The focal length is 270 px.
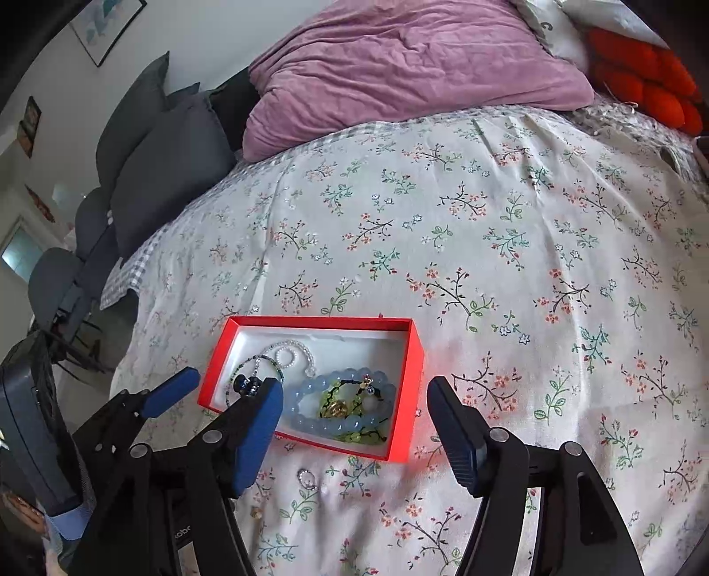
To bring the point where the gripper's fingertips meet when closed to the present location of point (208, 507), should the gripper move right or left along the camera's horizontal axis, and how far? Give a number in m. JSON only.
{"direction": "left", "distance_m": 0.036}

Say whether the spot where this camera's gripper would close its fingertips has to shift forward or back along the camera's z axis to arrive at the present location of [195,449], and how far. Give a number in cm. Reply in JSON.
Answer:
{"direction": "back", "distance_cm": 6.5}

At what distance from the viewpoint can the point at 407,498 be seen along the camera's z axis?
0.518 ft

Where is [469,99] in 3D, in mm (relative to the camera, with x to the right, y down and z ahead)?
(215, -401, 367)

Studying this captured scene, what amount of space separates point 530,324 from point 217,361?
10.96 inches

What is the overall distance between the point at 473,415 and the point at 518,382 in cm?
12.2

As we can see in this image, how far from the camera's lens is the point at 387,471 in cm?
17.7

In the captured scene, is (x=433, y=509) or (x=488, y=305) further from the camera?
(x=488, y=305)

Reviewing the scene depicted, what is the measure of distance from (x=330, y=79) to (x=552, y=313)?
0.584m

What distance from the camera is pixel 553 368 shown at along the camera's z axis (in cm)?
16.3

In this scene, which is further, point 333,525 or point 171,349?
point 171,349

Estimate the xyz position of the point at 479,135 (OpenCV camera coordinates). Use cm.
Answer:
(17.1, -24.5, 29.4)

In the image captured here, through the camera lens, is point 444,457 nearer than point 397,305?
Yes

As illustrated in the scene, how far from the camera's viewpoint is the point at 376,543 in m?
0.145

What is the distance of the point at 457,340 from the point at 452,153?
0.797 feet

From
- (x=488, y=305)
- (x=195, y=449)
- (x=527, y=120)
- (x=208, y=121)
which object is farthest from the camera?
(x=208, y=121)

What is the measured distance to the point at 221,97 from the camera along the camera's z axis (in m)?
0.588

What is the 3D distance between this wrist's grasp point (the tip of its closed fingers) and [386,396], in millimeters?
50

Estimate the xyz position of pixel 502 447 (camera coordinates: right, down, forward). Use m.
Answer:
(0.043, 0.040, 0.064)

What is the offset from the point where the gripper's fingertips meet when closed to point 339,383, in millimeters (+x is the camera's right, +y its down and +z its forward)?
(-13, 13, 54)

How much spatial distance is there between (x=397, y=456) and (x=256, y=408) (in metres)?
0.102

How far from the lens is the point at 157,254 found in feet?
1.933

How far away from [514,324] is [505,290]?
3.3 cm

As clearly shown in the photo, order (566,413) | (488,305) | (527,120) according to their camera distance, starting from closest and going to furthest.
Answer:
(566,413) < (488,305) < (527,120)

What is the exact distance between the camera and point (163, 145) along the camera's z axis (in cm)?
56.6

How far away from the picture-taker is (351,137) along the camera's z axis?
0.398m

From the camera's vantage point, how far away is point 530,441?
0.475 ft
